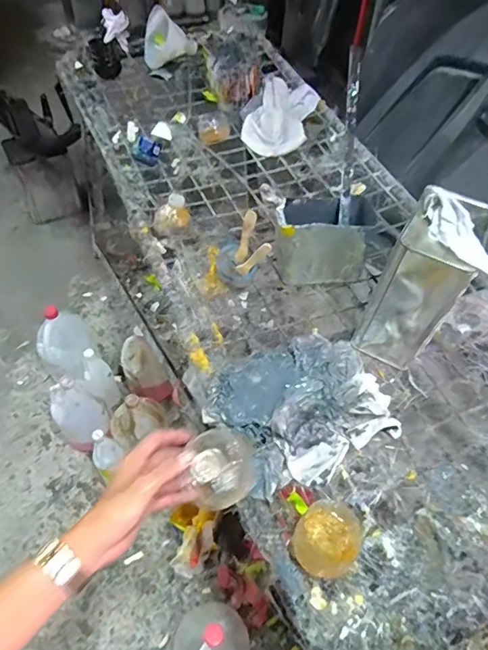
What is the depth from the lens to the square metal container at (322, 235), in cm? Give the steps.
Opposite edges: (275, 240), (373, 240)
Real span across the line of sight: about 18.5 cm
Span in pixels = 373 - 275 = 98 px
Focal length: about 480 px
Depth = focal length * real span / span in pixels = 480 * 18.5 / 98 = 90.6 cm
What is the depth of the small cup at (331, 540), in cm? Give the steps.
Opposite edges: (326, 500), (326, 579)
Real span across the line of sight: about 10.2 cm
Span in pixels = 579 - 500 = 79 px
Depth = focal length * real span / span in pixels = 480 * 10.2 / 79 = 62.0 cm
